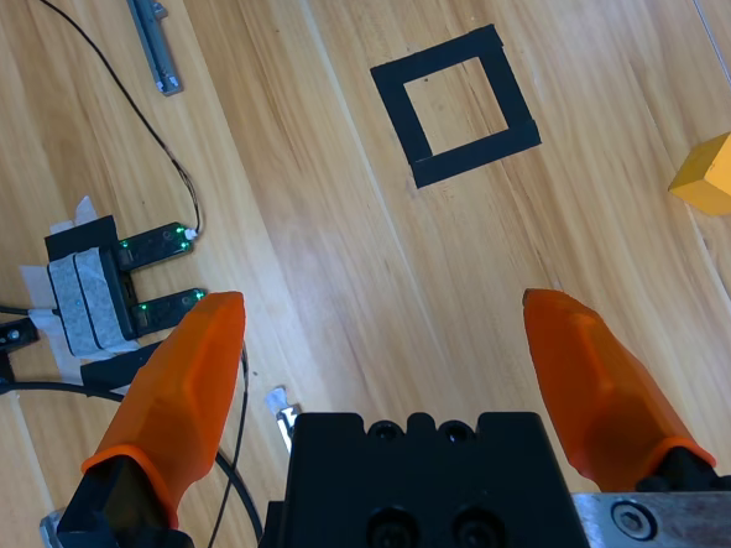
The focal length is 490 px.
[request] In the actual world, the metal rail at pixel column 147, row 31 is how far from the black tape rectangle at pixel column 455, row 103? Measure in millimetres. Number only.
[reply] 242
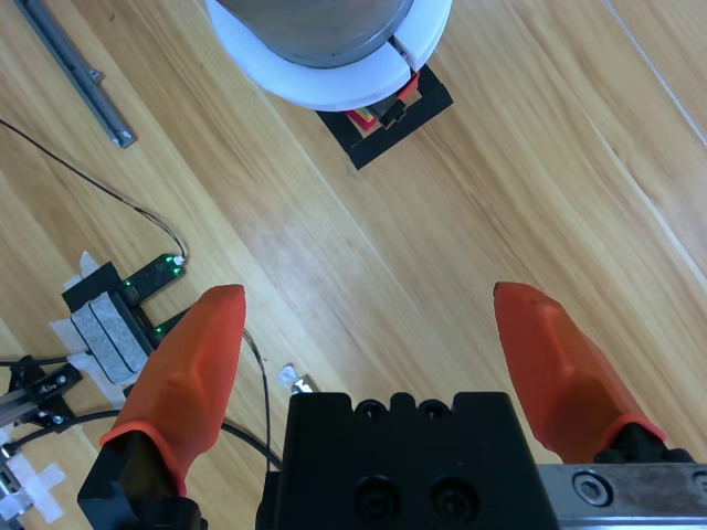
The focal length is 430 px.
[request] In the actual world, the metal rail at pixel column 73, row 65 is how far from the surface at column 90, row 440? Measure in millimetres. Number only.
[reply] 333
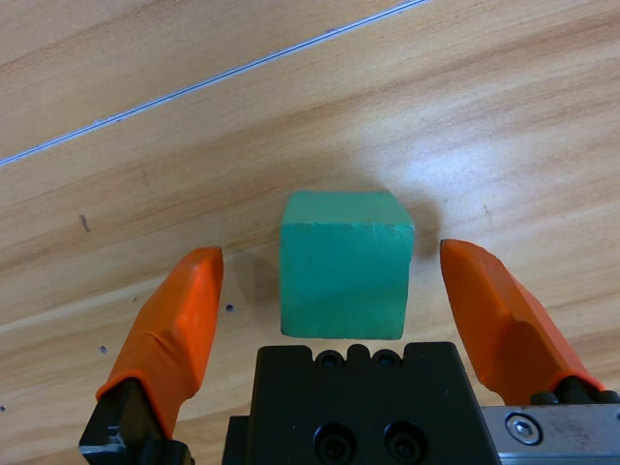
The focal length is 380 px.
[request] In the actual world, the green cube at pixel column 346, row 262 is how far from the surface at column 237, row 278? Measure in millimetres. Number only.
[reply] 65
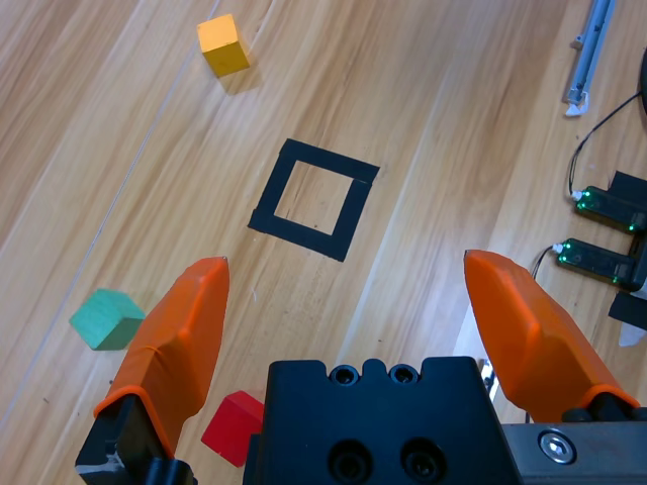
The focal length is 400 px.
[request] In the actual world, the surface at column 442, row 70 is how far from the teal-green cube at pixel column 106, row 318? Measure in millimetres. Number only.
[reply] 405
